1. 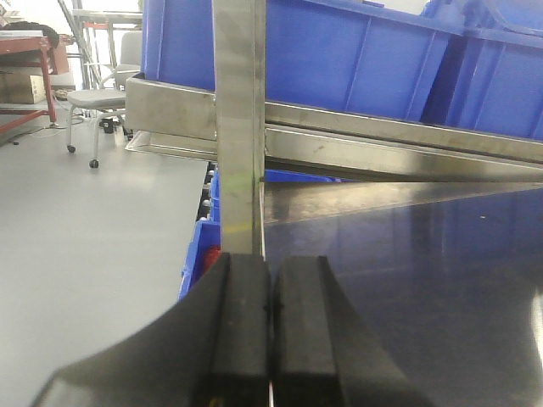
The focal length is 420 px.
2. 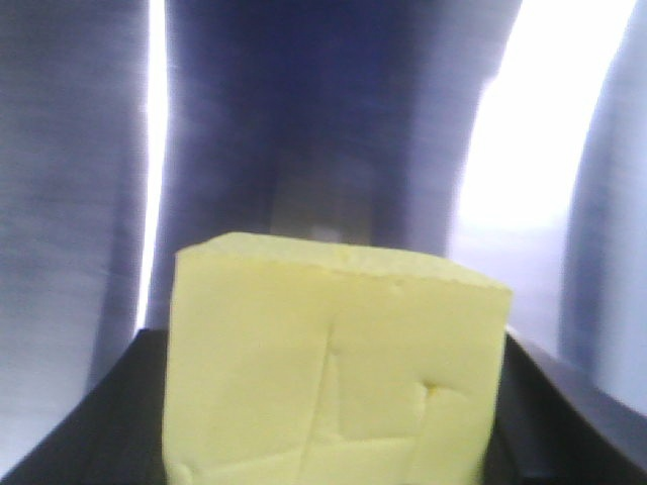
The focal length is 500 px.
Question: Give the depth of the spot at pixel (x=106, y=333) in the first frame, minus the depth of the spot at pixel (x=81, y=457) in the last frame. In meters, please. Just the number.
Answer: 1.381

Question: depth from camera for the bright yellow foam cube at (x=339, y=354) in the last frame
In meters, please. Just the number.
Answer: 0.079

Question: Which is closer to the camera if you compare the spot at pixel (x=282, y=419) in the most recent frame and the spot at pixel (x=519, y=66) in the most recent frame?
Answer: spot at pixel (x=282, y=419) in the most recent frame

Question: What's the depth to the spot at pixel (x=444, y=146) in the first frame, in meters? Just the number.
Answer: 0.631

